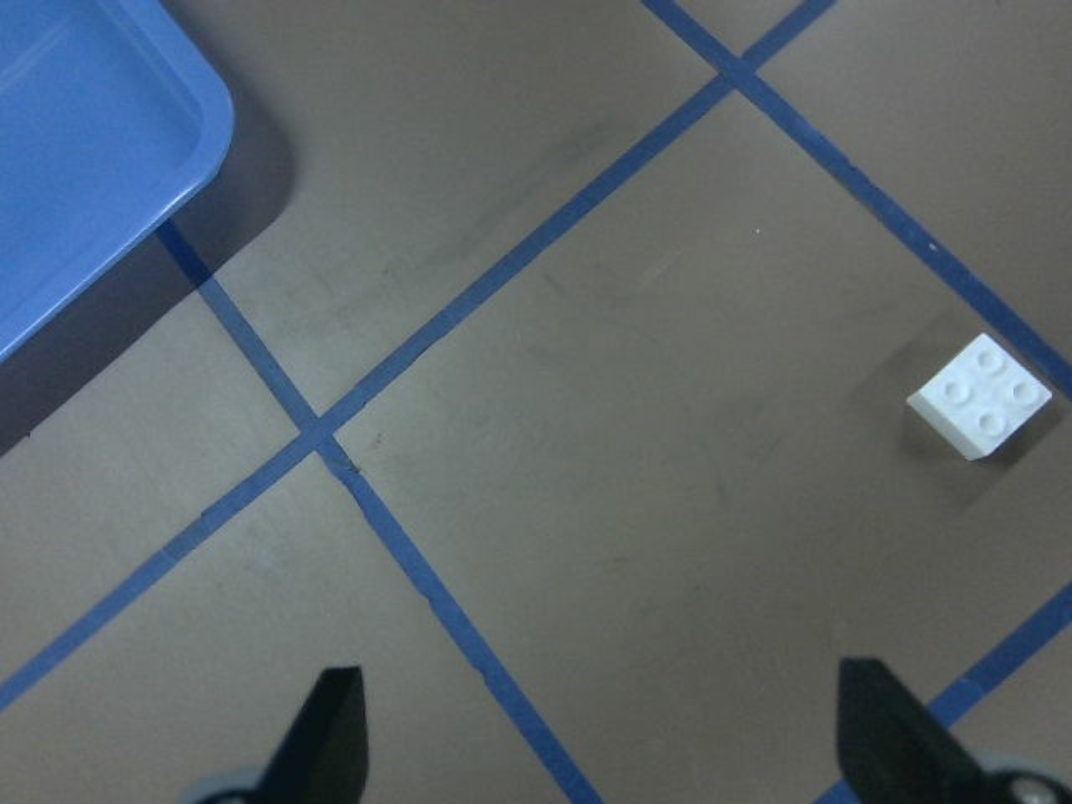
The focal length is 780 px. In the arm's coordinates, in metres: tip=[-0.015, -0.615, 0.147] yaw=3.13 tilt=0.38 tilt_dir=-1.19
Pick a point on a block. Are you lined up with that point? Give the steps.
Block: at (984, 394)
Spot straight below the gripper: (631, 641)
Offset right in the picture ≈ 0.130 m
Offset up in the picture ≈ 0.084 m
Picture right, in the arm's axes = (cos(yaw), sin(yaw)) = (cos(3.13), sin(3.13)) = (-1.000, 0.012)
Picture up, in the arm's axes = (-sin(yaw), cos(yaw)) = (-0.012, -1.000)
Move = offset right × picture right + offset up × picture up = 0.130 × (-1.000, 0.012) + 0.084 × (-0.012, -1.000) = (-0.131, -0.082) m
New position = tip + move = (-0.015, -0.615) + (-0.131, -0.082) = (-0.146, -0.697) m
Length of the move = √((-0.131)² + (-0.082)²) = 0.155 m
Lined up (within 0.02 m)? 0.155 ≥ 0.02, so no
